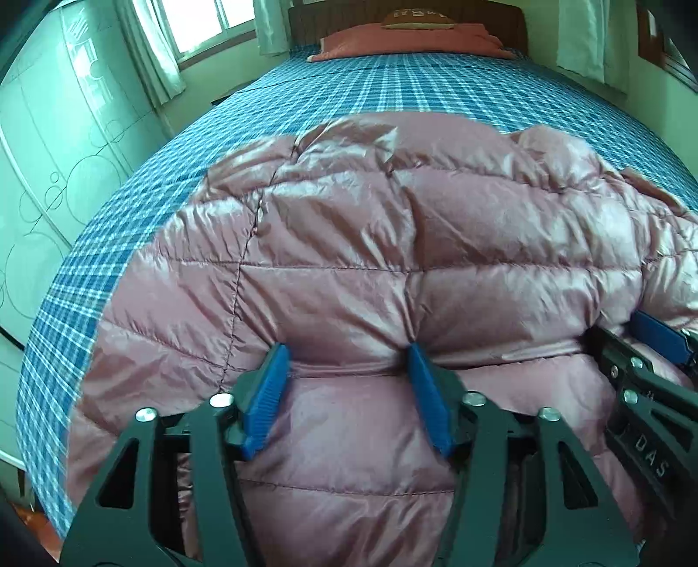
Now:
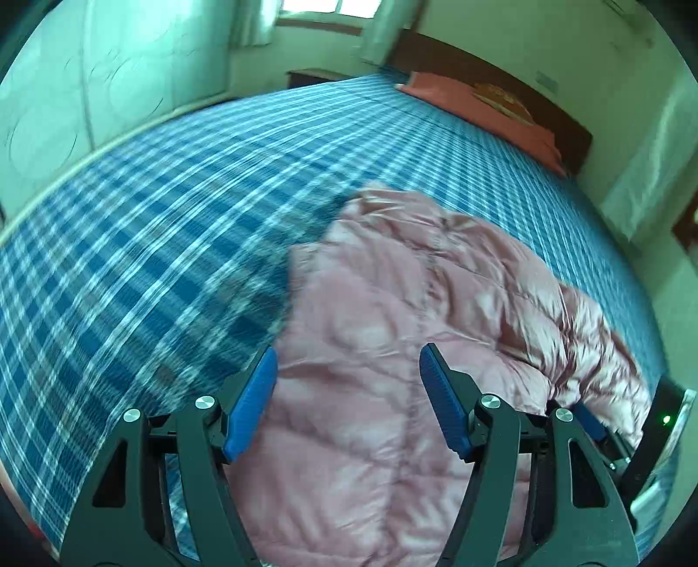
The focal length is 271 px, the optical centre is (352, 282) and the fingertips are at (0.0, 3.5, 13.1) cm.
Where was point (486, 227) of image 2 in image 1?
[345, 120]
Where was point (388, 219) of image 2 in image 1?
[222, 182]
